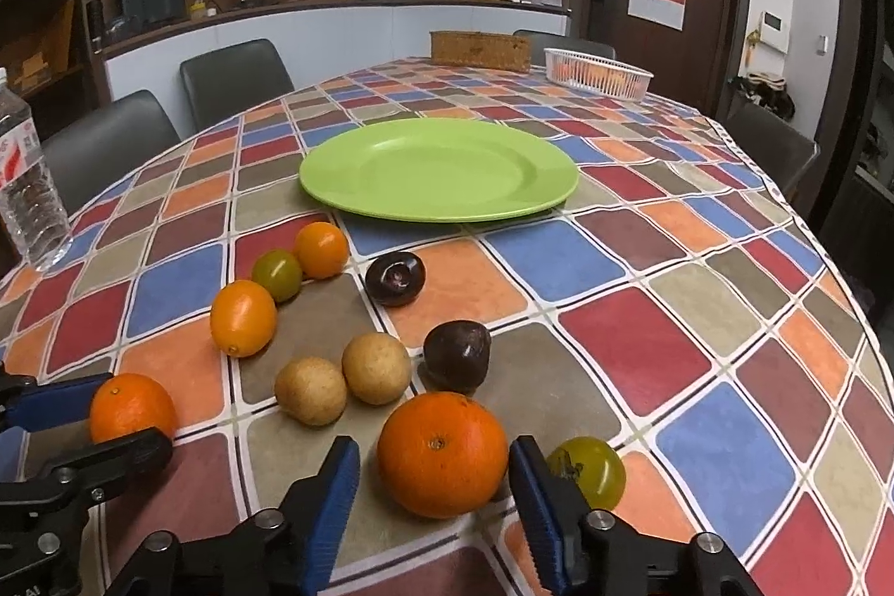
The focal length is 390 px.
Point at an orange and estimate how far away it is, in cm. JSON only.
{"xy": [444, 450], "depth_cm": 10.7}
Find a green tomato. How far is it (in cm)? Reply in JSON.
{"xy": [587, 462], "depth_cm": 11.1}
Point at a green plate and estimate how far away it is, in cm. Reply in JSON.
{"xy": [436, 170], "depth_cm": 29.8}
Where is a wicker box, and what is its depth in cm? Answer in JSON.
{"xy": [485, 50], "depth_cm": 76.7}
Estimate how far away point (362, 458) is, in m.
0.138
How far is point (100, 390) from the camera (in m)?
0.113
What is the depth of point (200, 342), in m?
0.176
